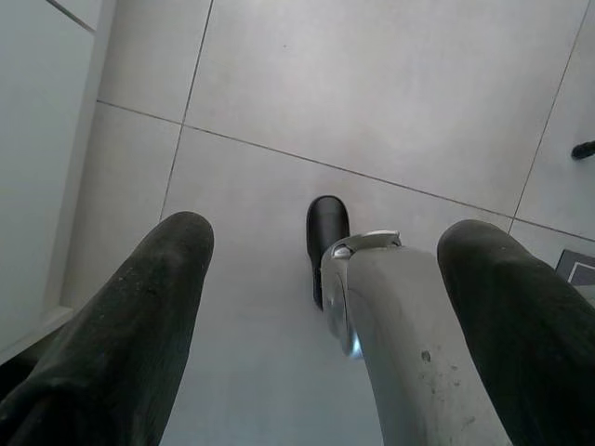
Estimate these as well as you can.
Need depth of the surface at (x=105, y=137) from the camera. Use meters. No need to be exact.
Estimated at 0.60m.
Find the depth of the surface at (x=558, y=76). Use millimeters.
Its depth is about 591mm.
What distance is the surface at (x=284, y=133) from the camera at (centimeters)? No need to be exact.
About 60cm.
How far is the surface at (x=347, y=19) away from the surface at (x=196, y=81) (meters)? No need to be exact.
About 0.25m, straight-line.
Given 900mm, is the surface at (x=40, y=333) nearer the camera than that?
Yep
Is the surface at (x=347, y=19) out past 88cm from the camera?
Nope
